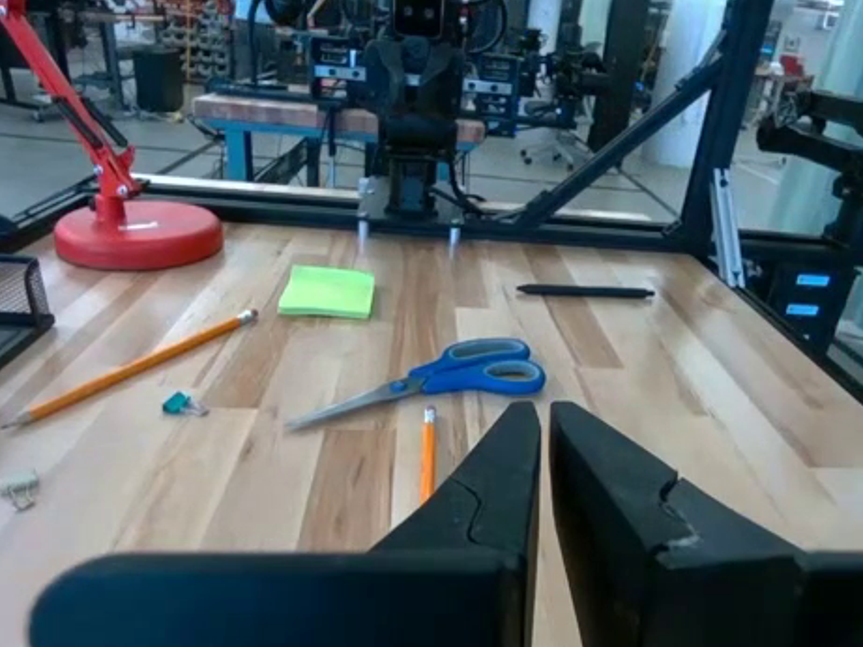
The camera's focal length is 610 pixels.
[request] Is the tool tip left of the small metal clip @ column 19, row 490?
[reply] no
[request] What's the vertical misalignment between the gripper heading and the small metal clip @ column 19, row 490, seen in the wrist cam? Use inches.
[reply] down 4.9 inches
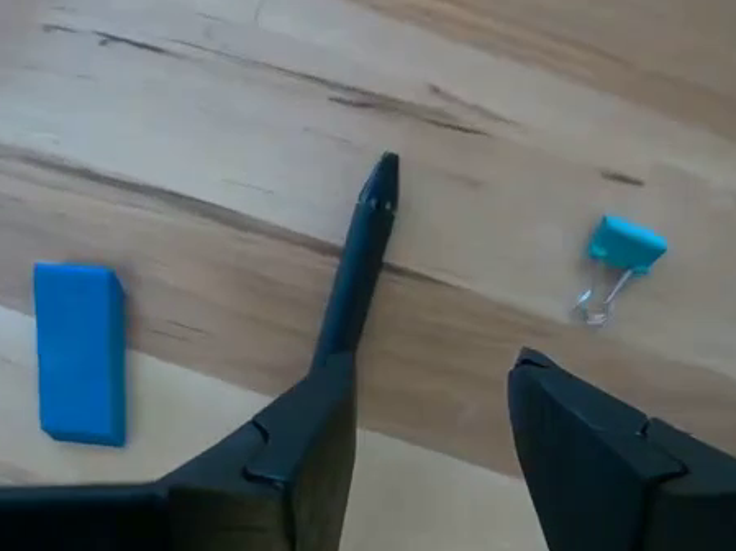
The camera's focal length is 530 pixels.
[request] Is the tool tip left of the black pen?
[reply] no
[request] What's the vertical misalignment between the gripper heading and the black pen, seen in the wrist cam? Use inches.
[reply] up 0.7 inches
